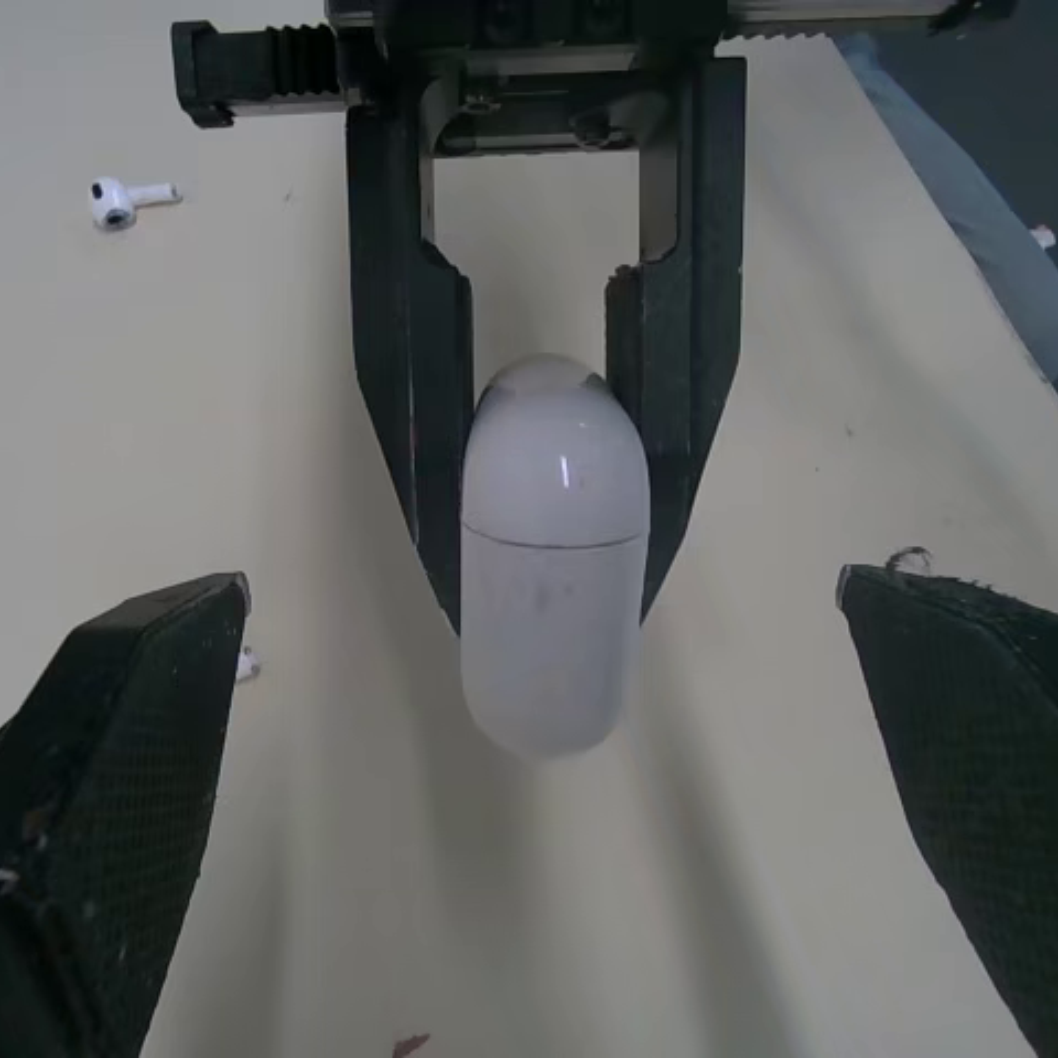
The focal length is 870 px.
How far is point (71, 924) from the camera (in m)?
0.060
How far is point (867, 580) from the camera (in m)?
0.095
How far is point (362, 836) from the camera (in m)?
0.167
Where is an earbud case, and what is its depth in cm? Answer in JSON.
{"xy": [543, 554], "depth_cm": 9.2}
